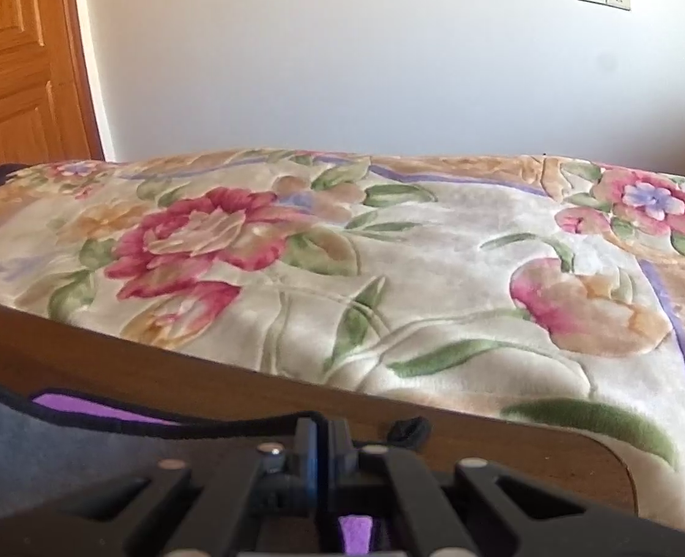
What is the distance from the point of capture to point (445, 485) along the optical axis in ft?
0.27

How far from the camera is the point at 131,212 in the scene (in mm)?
641

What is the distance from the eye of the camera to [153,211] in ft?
2.06

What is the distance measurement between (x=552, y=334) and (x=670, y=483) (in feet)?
0.53

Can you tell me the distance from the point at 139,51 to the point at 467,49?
1.20 meters

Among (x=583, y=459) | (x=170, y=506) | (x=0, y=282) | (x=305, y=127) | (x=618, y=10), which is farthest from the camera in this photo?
(x=305, y=127)

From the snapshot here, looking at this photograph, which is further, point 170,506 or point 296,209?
point 296,209

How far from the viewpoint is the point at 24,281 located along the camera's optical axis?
1.591 feet

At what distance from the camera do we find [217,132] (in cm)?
156.7

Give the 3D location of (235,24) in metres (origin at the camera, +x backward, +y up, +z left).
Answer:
(-1.340, 0.873, 0.347)

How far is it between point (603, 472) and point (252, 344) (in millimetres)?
271

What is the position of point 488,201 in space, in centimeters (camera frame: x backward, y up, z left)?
(-55.2, 10.0, -18.5)

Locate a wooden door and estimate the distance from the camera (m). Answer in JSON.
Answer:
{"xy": [7, 43], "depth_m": 1.129}

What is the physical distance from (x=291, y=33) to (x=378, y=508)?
150.0 centimetres

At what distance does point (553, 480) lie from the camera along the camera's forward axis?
8.48 inches

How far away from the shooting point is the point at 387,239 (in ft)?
1.65

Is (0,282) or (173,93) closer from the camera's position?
(0,282)

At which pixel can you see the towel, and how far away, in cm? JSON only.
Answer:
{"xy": [13, 441], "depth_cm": 16.9}

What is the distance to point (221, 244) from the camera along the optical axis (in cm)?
52.0
